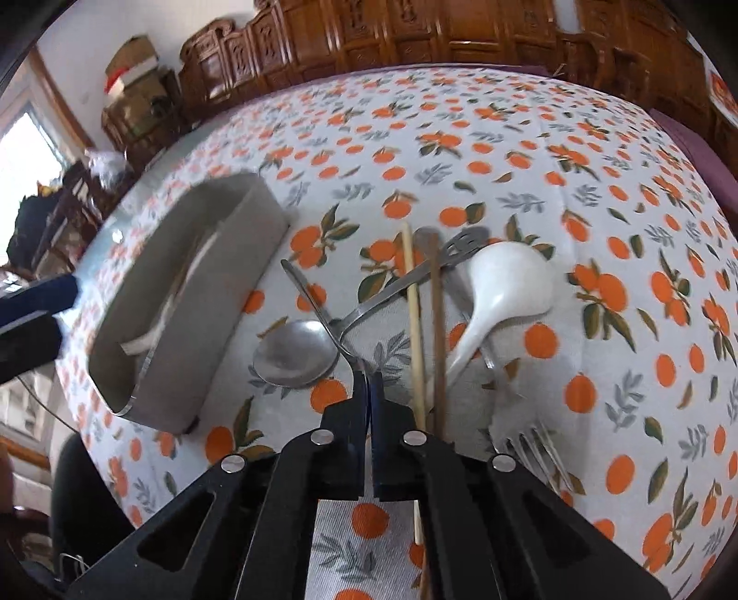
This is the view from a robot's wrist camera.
**Length of the straight line joining the big metal spoon at pixel 295,353 and the point at pixel 508,286, in centimeters?**
12.4 cm

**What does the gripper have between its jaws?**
A thin, dark metal utensil

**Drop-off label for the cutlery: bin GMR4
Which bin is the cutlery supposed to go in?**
The cutlery should go in bin GMR4.

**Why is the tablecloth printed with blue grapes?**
The tablecloth is actually printed with orange fruit and leaves, not blue grapes.

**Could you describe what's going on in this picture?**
Several utensils lie on a cloth-covered table, next to a grey open box with a few things inside. A dark gripper reaches in from the bottom of the view. Carved wooden seating stands behind the table.

